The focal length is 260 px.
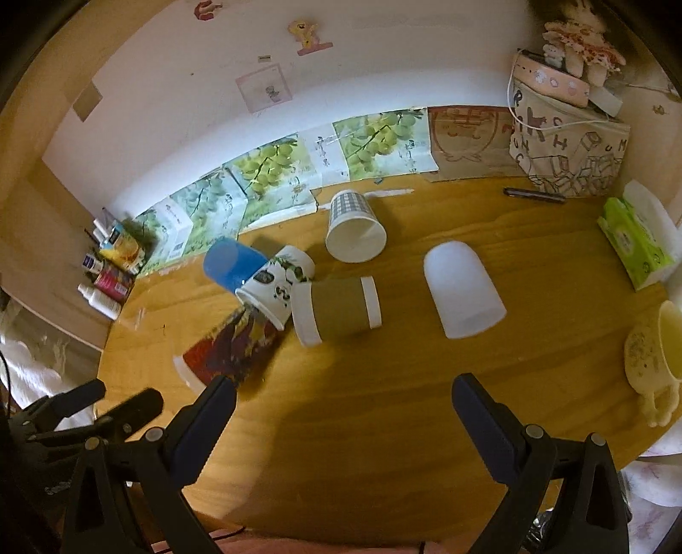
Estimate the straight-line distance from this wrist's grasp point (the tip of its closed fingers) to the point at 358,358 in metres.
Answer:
0.15

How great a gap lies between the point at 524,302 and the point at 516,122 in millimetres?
302

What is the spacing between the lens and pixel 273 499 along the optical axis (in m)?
0.22

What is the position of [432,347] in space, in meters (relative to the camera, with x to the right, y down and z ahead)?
(0.089, 0.048, 0.259)

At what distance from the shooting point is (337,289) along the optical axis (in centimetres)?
25.3

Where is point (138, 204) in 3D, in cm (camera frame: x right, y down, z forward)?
(-46.5, -21.6, 42.5)

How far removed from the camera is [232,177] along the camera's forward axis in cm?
42.1

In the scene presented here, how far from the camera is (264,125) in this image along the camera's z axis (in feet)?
1.12

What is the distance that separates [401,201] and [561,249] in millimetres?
245

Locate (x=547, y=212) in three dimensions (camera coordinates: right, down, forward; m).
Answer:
(0.303, -0.133, 0.291)

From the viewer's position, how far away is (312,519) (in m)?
0.20

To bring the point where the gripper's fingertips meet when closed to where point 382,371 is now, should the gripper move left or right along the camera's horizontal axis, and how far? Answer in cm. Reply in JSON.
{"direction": "right", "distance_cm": 3.7}

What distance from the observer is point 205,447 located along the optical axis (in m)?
0.07

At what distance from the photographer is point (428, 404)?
234mm

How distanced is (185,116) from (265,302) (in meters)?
0.36

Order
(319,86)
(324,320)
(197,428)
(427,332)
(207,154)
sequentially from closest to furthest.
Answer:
(197,428) → (324,320) → (427,332) → (319,86) → (207,154)

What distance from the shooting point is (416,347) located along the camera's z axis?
26.4 cm

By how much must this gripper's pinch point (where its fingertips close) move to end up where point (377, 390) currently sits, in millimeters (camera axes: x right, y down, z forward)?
(31, 54, 125)

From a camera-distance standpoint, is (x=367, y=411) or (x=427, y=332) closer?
(x=367, y=411)

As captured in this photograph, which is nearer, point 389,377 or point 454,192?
point 389,377

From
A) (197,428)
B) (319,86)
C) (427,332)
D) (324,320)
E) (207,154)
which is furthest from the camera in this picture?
(207,154)

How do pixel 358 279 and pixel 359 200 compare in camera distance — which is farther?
pixel 359 200

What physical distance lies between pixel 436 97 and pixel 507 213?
212 millimetres

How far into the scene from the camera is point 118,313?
0.46 m

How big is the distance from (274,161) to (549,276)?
0.46m

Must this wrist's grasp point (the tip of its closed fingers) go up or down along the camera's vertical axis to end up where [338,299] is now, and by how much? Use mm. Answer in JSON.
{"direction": "up", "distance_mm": 38}

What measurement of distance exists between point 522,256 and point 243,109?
45.7cm
